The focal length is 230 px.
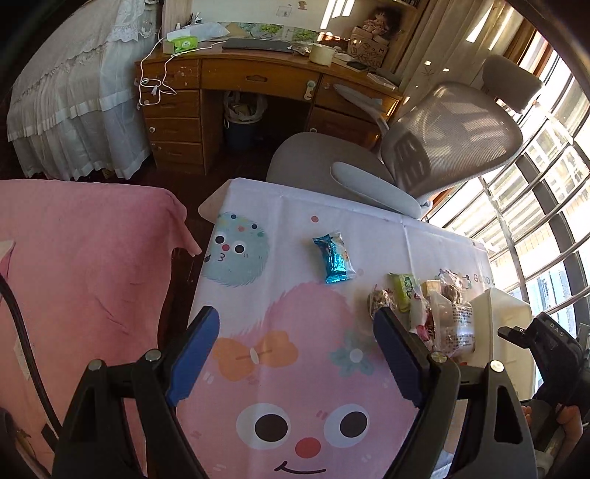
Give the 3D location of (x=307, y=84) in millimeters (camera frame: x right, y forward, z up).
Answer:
(55, 725, 654)

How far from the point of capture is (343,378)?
26.6 centimetres

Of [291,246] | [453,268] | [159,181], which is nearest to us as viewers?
[291,246]

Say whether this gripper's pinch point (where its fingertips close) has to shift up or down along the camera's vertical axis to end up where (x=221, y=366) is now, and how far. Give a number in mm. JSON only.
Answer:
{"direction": "down", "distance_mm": 110}

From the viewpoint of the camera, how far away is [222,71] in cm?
67.0

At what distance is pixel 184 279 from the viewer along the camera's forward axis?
72.6 centimetres

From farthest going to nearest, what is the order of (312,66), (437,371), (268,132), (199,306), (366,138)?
(268,132), (366,138), (312,66), (199,306), (437,371)

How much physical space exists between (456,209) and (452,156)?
35.2 cm

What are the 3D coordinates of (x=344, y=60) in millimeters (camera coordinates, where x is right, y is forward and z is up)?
(245, 789, 910)

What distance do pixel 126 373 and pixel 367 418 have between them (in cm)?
31.0

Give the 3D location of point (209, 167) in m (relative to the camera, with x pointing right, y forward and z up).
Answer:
(-0.504, 1.233, 0.495)

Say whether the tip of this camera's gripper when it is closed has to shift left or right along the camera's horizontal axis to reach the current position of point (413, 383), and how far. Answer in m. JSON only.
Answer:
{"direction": "right", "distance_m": 0.045}

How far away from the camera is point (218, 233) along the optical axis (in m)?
0.329

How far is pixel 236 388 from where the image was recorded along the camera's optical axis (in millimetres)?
236

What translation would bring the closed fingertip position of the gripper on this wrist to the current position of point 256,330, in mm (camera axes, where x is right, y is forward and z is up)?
(-47, 147, -69)

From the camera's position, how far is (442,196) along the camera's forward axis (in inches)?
31.25

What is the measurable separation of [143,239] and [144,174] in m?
1.000

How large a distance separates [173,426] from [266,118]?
148.9 centimetres

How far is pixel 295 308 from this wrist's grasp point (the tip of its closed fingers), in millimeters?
176

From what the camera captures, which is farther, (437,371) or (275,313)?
(275,313)

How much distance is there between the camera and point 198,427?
199 mm

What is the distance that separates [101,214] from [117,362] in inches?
13.99

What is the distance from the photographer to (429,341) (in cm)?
25.6

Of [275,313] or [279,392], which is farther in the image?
[275,313]

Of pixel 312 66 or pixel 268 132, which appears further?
pixel 268 132

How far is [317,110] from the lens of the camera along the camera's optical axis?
2.721 feet

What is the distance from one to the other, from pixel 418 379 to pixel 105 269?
21.35 inches
